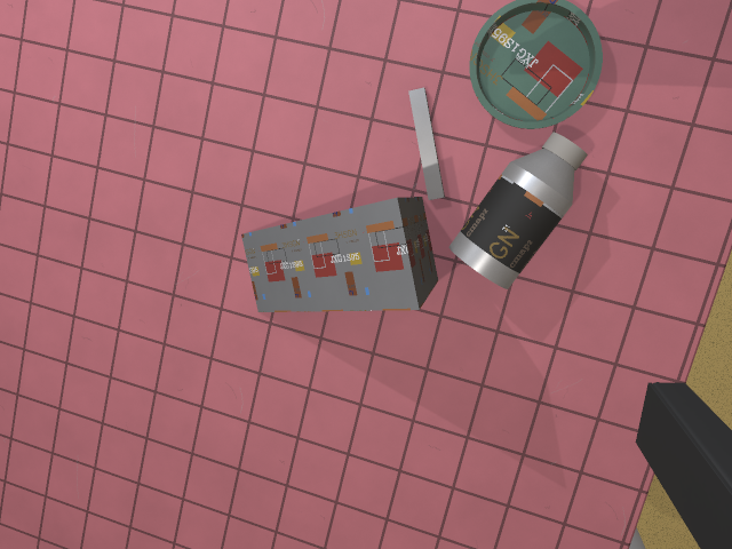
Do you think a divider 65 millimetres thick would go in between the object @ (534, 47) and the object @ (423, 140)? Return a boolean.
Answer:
False
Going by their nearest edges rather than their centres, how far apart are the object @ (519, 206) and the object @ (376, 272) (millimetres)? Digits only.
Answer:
16
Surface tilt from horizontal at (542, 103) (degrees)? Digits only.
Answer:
0
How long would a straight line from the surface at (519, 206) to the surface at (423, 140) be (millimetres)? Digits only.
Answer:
101
